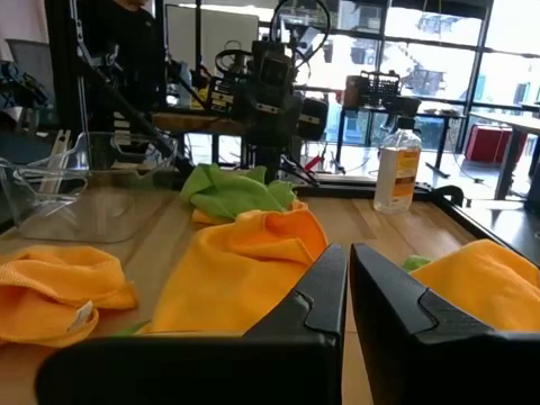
To drag the orange towel at [38, 288] away from the centre of the photo, which way should it be pulled, left or right?
left

If one arm comes in from the left edge of the photo and another from the right, which arm is nearer to the orange towel at [38, 288], left or right?
left

